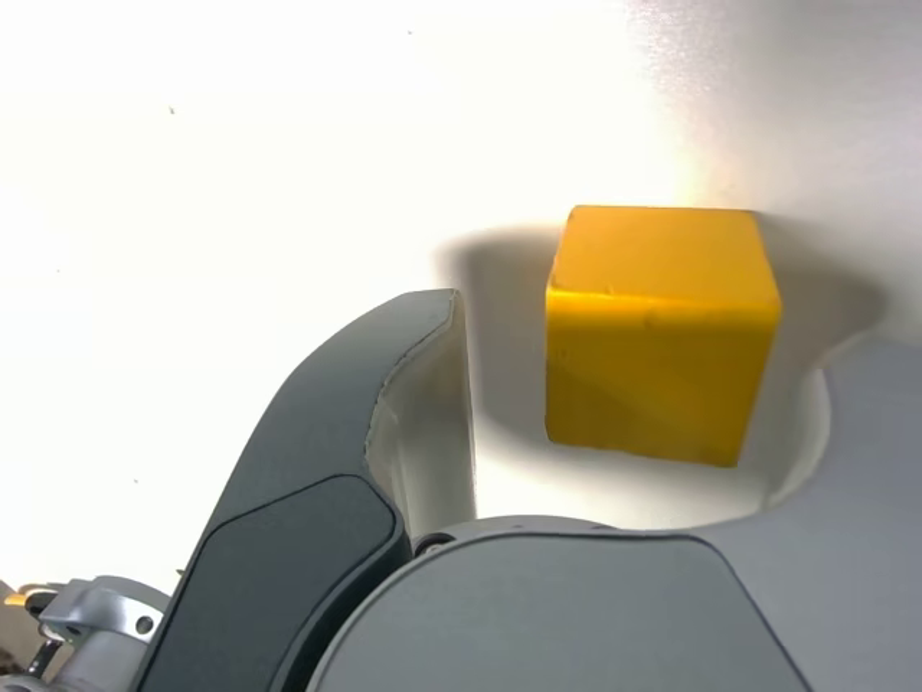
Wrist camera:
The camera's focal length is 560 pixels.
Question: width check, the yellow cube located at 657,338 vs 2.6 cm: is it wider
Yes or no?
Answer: yes

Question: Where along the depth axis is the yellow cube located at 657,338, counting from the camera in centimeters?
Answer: ~10.0 cm

